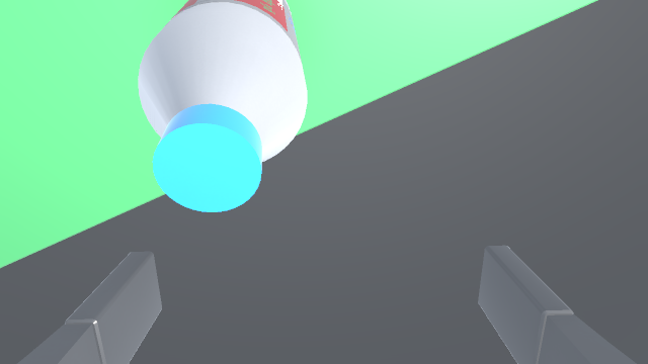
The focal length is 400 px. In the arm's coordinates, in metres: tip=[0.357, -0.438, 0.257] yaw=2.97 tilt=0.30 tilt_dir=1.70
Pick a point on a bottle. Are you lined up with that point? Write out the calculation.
Bottle: at (226, 73)
Spot straight below the gripper: (292, 73)
Error right in the picture ≈ -0.025 m
Error up in the picture ≈ 0.051 m
Picture right, in the arm's axes = (cos(yaw), sin(yaw)) = (cos(2.97), sin(2.97)) = (-0.985, 0.171)
Picture up, in the arm's axes = (-sin(yaw), cos(yaw)) = (-0.171, -0.985)
Move = error right · picture right + error up · picture up = -0.025 · (-0.985, 0.171) + 0.051 · (-0.171, -0.985) = (0.016, -0.055) m
New position = tip + move = (0.357, -0.438) + (0.016, -0.055) = (0.373, -0.493) m
Distance to move = √(0.016² + (-0.055)²) = 0.057 m
Lined up (within 0.02 m)? 0.057 ≥ 0.02, so no
